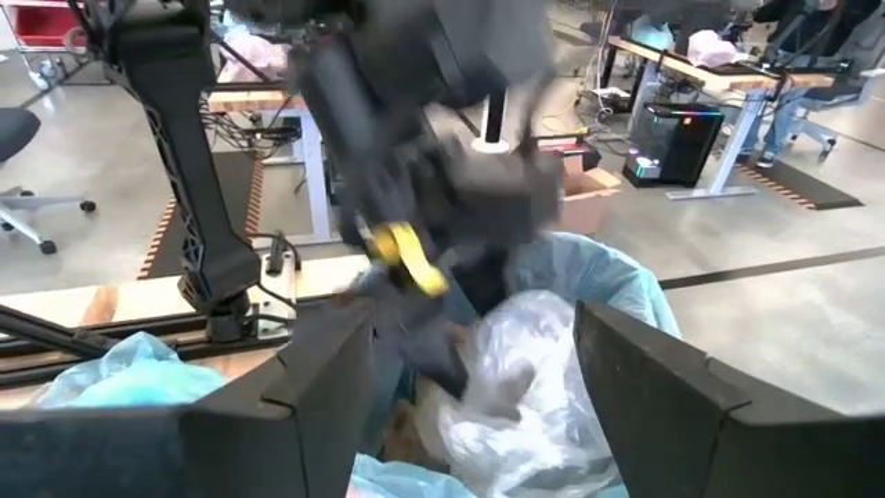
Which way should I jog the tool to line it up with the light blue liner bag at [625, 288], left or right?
Right
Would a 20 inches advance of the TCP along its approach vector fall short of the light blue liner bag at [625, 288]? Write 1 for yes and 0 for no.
0
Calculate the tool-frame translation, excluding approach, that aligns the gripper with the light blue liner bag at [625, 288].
Right: 5.0 inches, down: 3.5 inches
